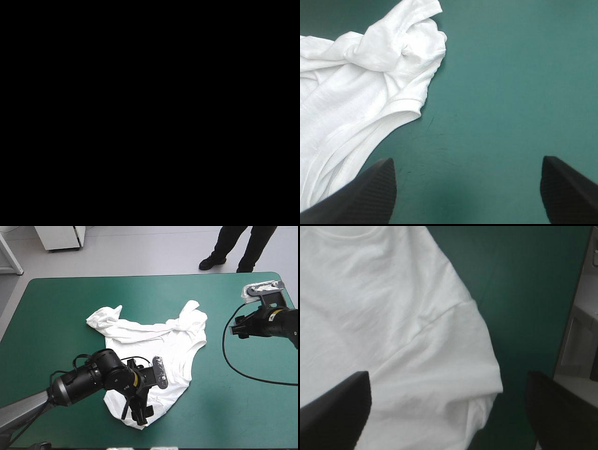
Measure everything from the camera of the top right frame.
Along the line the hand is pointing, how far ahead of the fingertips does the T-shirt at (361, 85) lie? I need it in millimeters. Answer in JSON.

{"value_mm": 272}

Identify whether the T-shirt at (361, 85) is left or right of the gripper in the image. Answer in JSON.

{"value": "left"}

